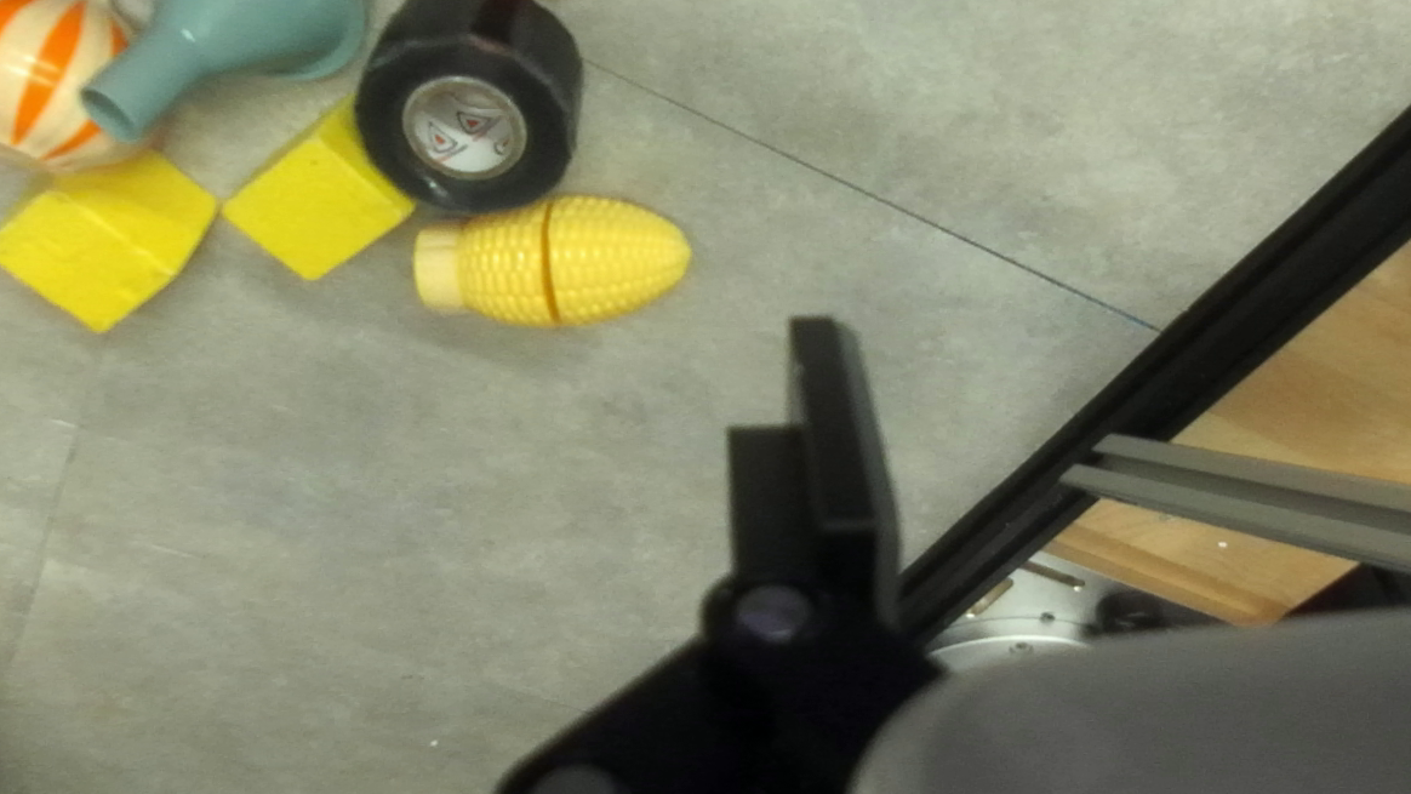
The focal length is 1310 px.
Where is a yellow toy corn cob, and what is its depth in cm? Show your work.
Position in the image: (571, 260)
Endpoints: (415, 261), (689, 261)
Size in pixels = 689 - 415 = 274 px
Real size: about 7.9 cm
Depth = focal length * real size / size in pixels = 1310 * 7.9 / 274 = 37.8 cm
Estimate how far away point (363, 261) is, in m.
0.413
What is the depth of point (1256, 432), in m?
0.447
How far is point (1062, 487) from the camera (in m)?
0.454
